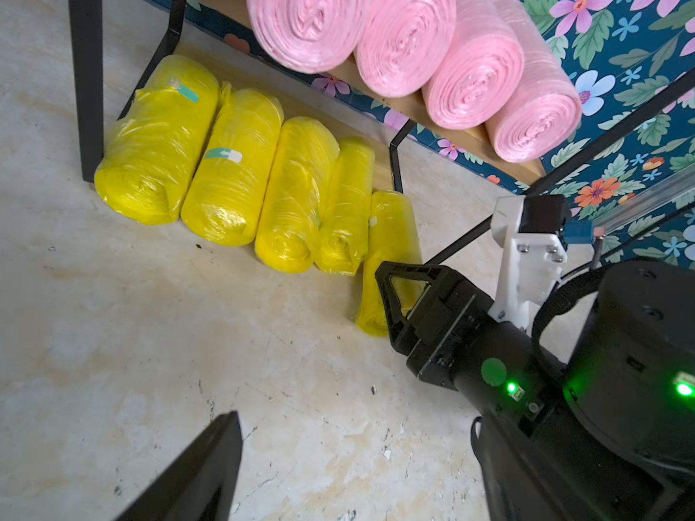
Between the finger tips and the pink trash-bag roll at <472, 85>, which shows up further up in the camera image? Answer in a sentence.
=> The pink trash-bag roll at <472, 85> is further up in the camera image.
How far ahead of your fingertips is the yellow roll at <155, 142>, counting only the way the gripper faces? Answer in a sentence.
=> That'd be 166 millimetres.
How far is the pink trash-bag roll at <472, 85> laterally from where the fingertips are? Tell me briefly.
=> 52 millimetres right or so.
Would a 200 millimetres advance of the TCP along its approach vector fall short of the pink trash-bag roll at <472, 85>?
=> no
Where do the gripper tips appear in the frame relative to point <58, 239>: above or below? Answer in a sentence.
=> In the frame, the gripper tips are below point <58, 239>.
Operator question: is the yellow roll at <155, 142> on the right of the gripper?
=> no
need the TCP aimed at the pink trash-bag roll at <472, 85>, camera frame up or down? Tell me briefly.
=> Looks like up.
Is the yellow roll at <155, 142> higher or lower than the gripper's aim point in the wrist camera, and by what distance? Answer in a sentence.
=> I'd say 45 millimetres up.
